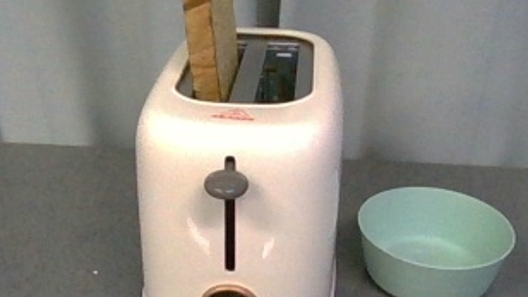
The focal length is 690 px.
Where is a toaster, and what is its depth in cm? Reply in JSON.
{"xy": [235, 175], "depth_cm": 37.4}
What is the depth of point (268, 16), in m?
0.658
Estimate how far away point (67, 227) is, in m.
0.607
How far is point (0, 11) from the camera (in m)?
0.668
